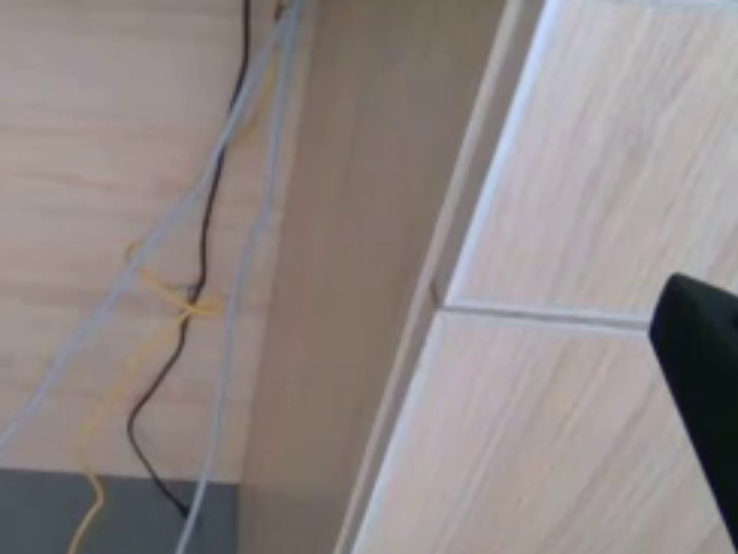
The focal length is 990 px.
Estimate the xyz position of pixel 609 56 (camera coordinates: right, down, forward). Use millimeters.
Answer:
(63, -58, 290)

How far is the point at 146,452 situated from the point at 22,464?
0.570ft

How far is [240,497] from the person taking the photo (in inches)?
49.04

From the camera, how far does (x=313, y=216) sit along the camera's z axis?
743 millimetres

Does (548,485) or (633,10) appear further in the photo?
(548,485)

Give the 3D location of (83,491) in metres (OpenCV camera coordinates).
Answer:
(-0.363, 0.276, 1.256)

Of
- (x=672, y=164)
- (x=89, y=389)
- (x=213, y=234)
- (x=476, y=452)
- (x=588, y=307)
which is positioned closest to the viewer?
(x=672, y=164)

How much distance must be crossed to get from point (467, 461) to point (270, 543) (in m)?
0.433

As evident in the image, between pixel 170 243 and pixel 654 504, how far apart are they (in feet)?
2.205

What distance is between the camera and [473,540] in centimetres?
46.9

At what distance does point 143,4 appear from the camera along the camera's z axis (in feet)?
2.795

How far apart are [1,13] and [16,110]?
9.7 cm

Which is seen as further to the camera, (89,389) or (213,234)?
(89,389)

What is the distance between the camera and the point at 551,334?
0.371 metres

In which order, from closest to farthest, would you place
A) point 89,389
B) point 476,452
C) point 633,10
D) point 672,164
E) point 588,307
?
point 633,10 → point 672,164 → point 588,307 → point 476,452 → point 89,389

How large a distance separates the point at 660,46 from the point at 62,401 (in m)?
1.026

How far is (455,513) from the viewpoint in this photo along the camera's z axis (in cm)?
45.4

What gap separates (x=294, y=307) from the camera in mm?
805

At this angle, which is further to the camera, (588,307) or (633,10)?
(588,307)

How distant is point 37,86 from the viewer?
895 mm

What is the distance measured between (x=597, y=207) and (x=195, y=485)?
1.048 m

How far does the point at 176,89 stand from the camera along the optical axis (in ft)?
2.975

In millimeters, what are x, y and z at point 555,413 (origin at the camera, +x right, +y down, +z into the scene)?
(70, 53, 404)
